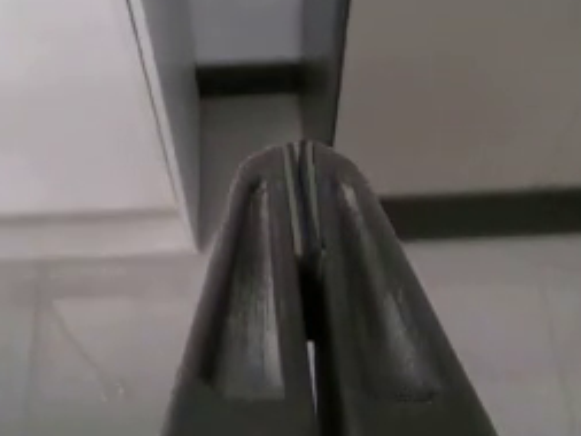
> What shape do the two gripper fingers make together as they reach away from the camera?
A tapering shape with a rounded tip
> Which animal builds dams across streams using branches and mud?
A beaver
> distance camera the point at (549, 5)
around 80.0 cm
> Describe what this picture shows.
A dark two-fingered gripper points across a pale, shiny floor toward light-coloured, cabinet-like panels with a narrow gap between them.
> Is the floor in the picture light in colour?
Yes, it is.
